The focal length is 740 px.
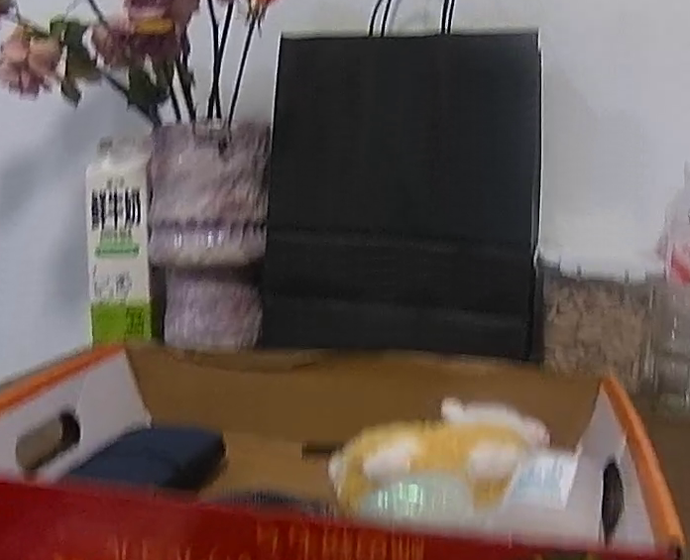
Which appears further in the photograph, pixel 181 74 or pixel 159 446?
pixel 181 74

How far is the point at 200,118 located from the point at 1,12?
26.7 centimetres

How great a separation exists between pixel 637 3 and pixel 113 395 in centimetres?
62.7

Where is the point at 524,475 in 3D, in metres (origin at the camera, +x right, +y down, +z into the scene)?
(0.076, 0.080, 0.296)

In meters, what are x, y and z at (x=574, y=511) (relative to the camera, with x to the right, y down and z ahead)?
(0.087, 0.084, 0.257)

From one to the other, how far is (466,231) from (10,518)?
48.8 centimetres

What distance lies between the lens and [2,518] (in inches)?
10.81

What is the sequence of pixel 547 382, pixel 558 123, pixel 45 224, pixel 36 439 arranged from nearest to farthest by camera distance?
pixel 36 439 < pixel 547 382 < pixel 558 123 < pixel 45 224

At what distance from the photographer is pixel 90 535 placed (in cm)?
26.4

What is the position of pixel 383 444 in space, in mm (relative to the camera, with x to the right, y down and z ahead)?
(19, 82, 360)

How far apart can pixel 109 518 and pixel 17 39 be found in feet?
1.895

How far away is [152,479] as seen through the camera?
1.234ft

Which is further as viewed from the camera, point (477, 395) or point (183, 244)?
point (183, 244)

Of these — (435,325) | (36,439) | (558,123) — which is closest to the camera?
(36,439)

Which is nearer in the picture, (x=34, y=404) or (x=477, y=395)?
(x=34, y=404)

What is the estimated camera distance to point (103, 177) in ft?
2.609

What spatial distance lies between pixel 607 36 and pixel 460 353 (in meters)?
0.370

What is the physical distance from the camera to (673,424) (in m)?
0.570

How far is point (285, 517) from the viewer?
24.4cm

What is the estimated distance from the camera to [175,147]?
2.416 feet

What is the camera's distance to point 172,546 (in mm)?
256

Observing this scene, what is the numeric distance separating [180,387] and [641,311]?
1.327 feet

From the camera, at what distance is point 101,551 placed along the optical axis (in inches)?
10.41
